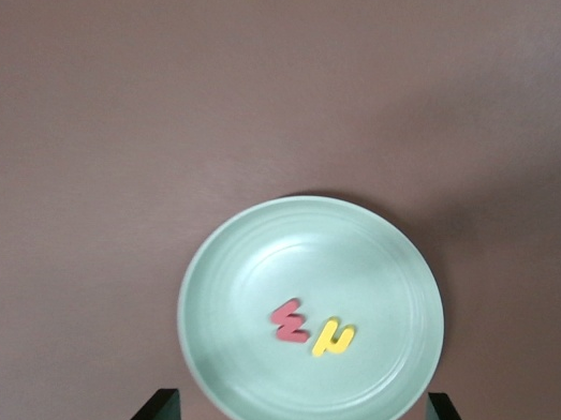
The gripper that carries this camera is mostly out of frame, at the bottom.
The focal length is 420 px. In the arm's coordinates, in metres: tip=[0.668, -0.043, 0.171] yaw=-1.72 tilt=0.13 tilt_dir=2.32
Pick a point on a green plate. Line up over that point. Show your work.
Green plate: pixel (325, 252)
Going straight down, the gripper lands at: (333, 297)
Gap right in the image ≈ -0.005 m
Gap up in the image ≈ 0.036 m
Image right, in the arm's axes = (cos(yaw), sin(yaw)) = (cos(-1.72), sin(-1.72)) = (-0.149, -0.989)
Image up, in the arm's axes = (-sin(yaw), cos(yaw)) = (0.989, -0.149)
Move = gap right × image right + gap up × image up = -0.005 × (-0.149, -0.989) + 0.036 × (0.989, -0.149) = (0.036, 0.000) m
Goal = tip + move = (0.668, -0.043) + (0.036, 0.000) = (0.704, -0.043) m
Distance to move = √(0.036² + 0.000²) = 0.036 m
Already lined up (within 0.02 m)? 0.036 ≥ 0.02, so no
